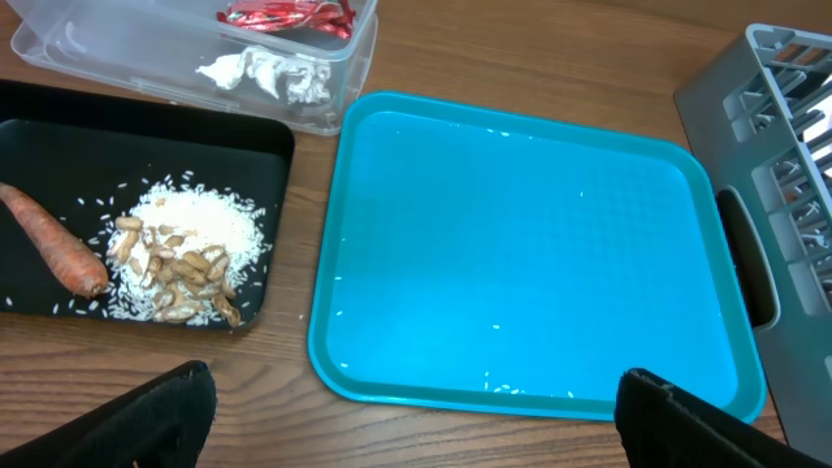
Left/right offset of the carrot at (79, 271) with respect to the end effector (cm)?
Answer: left by 24.5
How far left or right should I steer the arm to line up with the teal tray at (527, 267) (cm)?
Answer: right by 10.4
Relative to the gripper, how far over to the left or right is the black tray at (85, 142) (cm)?
Answer: left by 29.4
